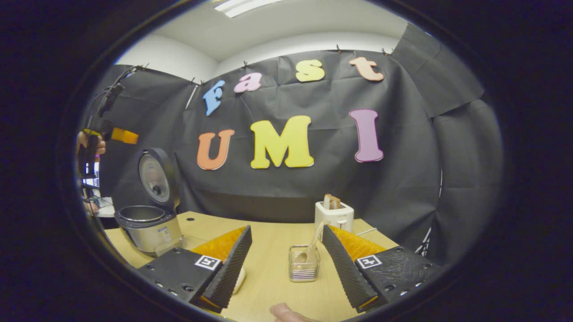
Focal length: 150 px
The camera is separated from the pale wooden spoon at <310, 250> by 30 cm.
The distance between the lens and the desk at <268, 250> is 46 cm.
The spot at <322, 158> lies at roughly 70 cm from the camera.
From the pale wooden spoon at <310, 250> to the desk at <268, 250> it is 22 cm.
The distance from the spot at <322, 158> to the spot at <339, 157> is 8 cm.
